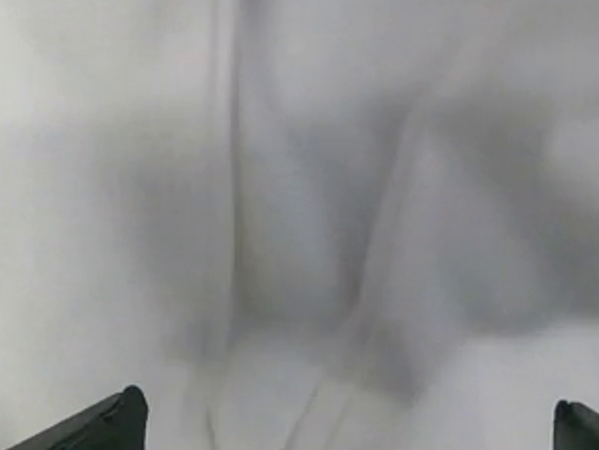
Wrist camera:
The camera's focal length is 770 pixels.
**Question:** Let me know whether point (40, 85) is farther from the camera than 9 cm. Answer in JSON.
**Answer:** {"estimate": true}

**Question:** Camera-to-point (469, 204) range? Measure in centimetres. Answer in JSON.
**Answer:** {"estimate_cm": 17}

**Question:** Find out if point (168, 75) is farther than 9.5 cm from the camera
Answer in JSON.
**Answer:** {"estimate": true}

